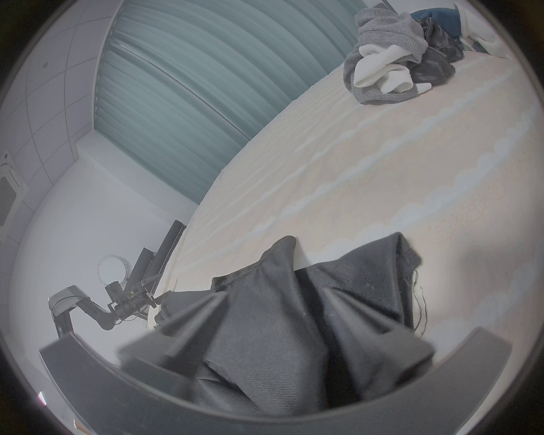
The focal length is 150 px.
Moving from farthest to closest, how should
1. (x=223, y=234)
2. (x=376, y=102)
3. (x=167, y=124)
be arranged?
(x=167, y=124) > (x=223, y=234) > (x=376, y=102)

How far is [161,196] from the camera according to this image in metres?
2.030

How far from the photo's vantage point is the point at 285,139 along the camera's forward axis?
0.385 metres

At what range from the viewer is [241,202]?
34.8 cm

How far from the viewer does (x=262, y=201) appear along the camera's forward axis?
0.266 metres

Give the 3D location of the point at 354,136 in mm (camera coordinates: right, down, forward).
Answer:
(111, -109, 168)

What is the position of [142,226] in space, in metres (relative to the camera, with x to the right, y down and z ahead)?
(-2.003, 0.149, 1.818)

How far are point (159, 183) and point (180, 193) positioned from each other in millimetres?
403

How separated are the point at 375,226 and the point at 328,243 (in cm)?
4.1

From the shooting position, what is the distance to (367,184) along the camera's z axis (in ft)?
0.394

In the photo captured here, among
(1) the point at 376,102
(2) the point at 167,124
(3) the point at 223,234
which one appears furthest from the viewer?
(2) the point at 167,124

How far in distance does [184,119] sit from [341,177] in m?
1.917

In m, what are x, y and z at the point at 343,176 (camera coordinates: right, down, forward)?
(0.079, -0.044, 0.148)

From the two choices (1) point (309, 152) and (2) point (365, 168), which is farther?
(1) point (309, 152)

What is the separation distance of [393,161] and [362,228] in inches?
2.90

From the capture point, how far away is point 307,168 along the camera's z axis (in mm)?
212

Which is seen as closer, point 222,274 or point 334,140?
point 334,140

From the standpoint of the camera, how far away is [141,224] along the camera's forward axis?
1.805 metres

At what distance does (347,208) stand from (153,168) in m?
2.734

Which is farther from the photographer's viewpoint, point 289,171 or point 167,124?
point 167,124

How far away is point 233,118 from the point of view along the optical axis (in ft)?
4.298

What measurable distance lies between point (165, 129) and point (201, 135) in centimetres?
51.3

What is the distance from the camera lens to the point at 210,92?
1.111 meters
